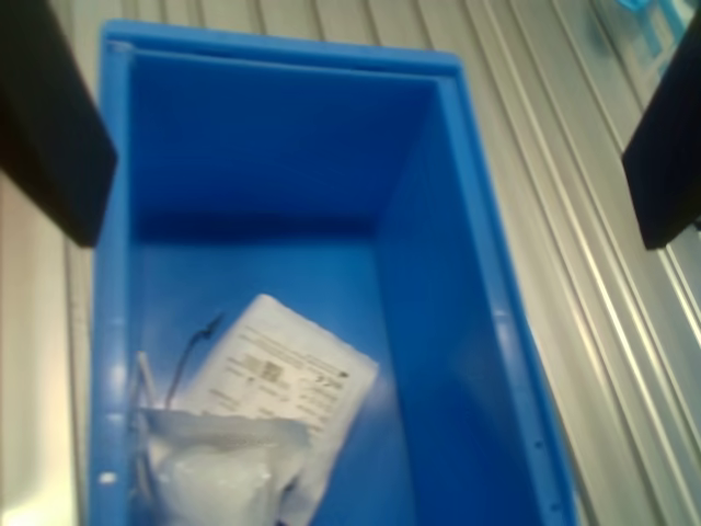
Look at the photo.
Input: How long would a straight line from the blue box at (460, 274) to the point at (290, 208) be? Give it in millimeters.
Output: Approximately 133 mm
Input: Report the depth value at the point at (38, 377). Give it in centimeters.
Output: Approximately 31.3 cm
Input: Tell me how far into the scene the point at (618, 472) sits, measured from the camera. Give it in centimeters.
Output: Approximately 36.4 cm
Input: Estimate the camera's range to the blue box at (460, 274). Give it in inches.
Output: Approximately 10.8 in
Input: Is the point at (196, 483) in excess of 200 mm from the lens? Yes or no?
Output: Yes
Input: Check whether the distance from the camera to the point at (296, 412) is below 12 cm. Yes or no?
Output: No
